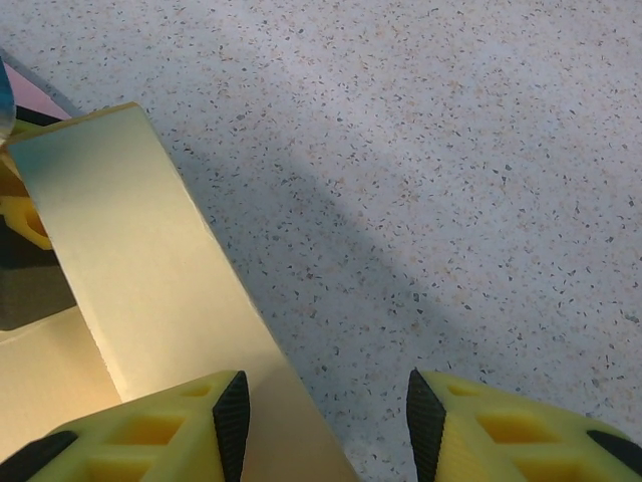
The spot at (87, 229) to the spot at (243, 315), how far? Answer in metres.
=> About 0.050 metres, straight-line.
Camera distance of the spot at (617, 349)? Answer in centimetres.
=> Maybe 20.8 centimetres.
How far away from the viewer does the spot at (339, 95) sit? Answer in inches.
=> The spot at (339, 95) sits about 10.2 inches away.
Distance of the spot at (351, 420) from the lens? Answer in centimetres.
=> I'd say 19.0 centimetres.
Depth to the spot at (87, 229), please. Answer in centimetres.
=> About 10.9 centimetres.
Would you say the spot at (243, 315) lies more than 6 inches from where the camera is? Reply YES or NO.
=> NO
